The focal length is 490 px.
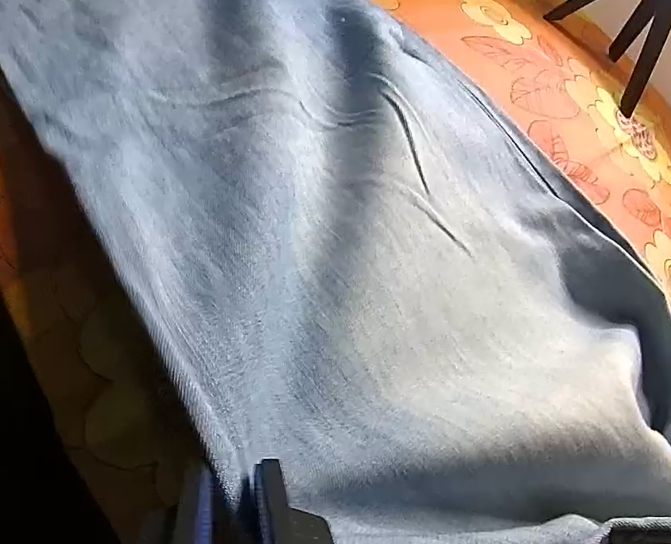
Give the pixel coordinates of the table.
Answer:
(644, 110)

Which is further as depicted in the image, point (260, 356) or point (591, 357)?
point (591, 357)

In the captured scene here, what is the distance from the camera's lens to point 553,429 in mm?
161

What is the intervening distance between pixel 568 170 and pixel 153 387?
0.929 ft

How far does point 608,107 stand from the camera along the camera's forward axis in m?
0.38

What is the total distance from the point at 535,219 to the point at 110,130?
20.7cm

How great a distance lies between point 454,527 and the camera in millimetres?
151

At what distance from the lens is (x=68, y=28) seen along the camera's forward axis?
0.22 metres

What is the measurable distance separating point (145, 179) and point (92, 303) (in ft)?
0.17

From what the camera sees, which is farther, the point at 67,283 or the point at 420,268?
the point at 420,268

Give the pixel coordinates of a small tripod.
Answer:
(653, 7)

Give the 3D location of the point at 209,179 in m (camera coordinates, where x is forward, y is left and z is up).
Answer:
(0.184, 0.047, 0.037)

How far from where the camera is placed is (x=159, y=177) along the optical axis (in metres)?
0.18

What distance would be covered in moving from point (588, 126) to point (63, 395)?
0.39m

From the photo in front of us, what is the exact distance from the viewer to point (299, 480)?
0.464 ft

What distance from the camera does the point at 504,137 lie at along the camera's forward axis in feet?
0.87

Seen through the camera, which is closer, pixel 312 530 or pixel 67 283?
pixel 312 530

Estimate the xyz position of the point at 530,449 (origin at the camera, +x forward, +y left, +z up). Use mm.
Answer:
(158, -72, -59)

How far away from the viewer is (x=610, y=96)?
0.39m

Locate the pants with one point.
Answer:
(343, 205)
